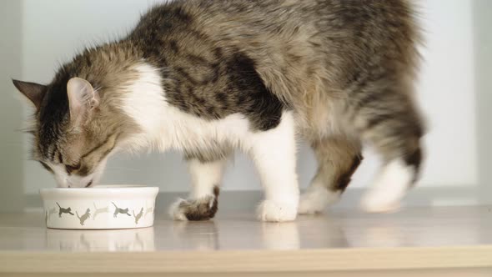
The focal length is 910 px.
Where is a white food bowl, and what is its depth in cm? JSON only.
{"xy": [99, 207], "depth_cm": 97.9}
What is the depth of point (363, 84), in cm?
109.9
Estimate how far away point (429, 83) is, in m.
1.30
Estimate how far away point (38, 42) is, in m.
1.30
